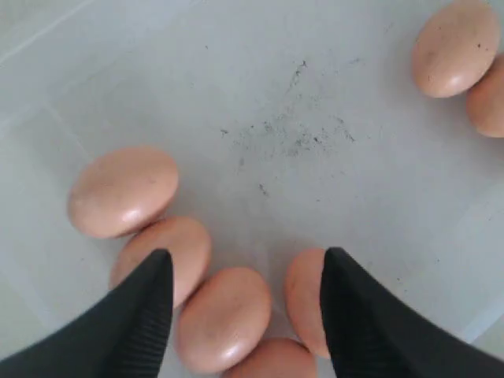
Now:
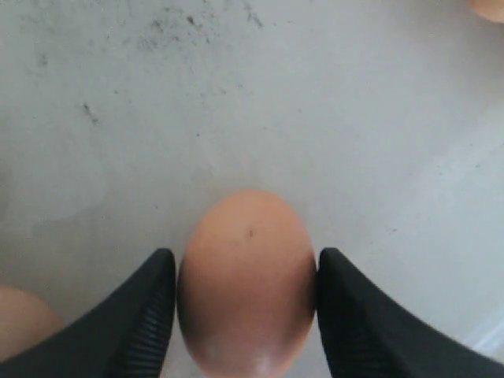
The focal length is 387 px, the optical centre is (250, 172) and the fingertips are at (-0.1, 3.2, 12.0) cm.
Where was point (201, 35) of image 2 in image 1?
[321, 146]
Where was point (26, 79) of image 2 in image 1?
[233, 172]
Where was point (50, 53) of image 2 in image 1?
[245, 159]
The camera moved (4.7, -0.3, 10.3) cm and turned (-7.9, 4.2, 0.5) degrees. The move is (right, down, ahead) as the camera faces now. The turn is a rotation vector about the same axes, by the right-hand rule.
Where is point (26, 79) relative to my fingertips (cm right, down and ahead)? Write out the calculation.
Match in image 1: (233, 172)
Lens distortion: small
With the camera's turn undone = (233, 172) rotated by (7.9, -4.2, -0.5) degrees = (204, 118)
Parallax in x = 204 - 26 = 178 px
Pixels from centre = 204 - 250 = -46 px
Depth = (focal length × move right - pixels from centre × move ahead) / parallax = (387 × 4.7 - (-46) × 10.3) / 178 = (1818.9 - (-473.8)) / 178 = 2292.7 / 178 = 12.9 cm
Right of the camera = (x - centre x) × depth / focal length = (26 - 250) × 12.9 / 387 = -7.5 cm
Down from the camera = (y - centre y) × depth / focal length = (79 - 172) × 12.9 / 387 = -3.1 cm
From the fingertips = (right, down, depth) - fingertips = (-7.5, -3.1, 12.9) - (-0.1, 3.2, 12.0) = (-7.4, -6.3, 0.9) cm
Between the fingers? no
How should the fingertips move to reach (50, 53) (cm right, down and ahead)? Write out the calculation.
Match in image 1: (245, 159)
Lens distortion: small
With the camera's turn undone = (245, 159) rotated by (7.9, -4.2, -0.5) degrees = (216, 105)
Parallax in x = 216 - 50 = 166 px
Pixels from centre = 216 - 250 = -34 px
Depth = (focal length × move right - pixels from centre × move ahead) / parallax = (387 × 4.7 - (-34) × 10.3) / 166 = (1818.9 - (-350.2)) / 166 = 2169.1 / 166 = 13.1 cm
Right of the camera = (x - centre x) × depth / focal length = (50 - 250) × 13.1 / 387 = -6.8 cm
Down from the camera = (y - centre y) × depth / focal length = (53 - 172) × 13.1 / 387 = -4.0 cm
From the fingertips = (right, down, depth) - fingertips = (-6.8, -4.0, 13.1) - (-0.1, 3.2, 12.0) = (-6.7, -7.2, 1.1) cm
Between the fingers? no
